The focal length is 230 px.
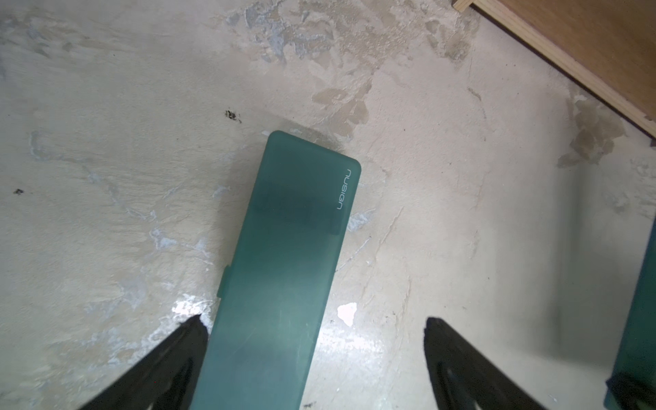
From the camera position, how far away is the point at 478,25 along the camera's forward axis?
0.710 feet

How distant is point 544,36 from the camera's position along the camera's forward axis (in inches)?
8.07

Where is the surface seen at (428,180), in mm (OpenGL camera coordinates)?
(98, 16, -202)

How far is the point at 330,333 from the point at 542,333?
0.737 feet

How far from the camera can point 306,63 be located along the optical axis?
7.02 inches

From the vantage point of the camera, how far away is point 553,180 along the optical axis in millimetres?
236

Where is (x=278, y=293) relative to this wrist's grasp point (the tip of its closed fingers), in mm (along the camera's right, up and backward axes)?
(-25, -6, -50)

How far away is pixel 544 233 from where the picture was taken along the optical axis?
233 mm

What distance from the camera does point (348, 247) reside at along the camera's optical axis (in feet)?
0.605

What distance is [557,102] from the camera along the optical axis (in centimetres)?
23.9

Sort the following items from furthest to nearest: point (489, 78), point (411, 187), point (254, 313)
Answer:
point (489, 78) > point (411, 187) > point (254, 313)

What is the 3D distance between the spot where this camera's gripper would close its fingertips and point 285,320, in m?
0.060

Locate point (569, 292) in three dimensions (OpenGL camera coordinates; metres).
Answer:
(0.264, -0.091, -0.240)

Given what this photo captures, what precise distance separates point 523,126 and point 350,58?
188 mm

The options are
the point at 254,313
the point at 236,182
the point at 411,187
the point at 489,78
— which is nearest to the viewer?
the point at 254,313

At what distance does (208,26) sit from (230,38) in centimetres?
1.5

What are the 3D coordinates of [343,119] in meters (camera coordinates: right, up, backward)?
(0.020, 0.060, -0.185)

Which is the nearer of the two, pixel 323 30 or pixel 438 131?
pixel 323 30

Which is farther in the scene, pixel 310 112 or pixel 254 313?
pixel 310 112

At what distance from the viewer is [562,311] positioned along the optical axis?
9.38 inches

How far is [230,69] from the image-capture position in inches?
6.51

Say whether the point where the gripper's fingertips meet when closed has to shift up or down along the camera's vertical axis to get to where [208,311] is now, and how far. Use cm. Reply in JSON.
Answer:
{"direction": "down", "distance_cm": 2.3}

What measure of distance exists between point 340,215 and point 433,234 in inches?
3.96

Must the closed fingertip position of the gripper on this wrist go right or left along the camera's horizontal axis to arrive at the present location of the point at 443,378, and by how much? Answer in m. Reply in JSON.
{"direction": "right", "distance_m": 0.047}

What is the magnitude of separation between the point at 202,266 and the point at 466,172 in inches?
9.22

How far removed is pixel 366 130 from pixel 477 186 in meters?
0.120

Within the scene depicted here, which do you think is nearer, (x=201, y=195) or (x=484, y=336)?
(x=201, y=195)
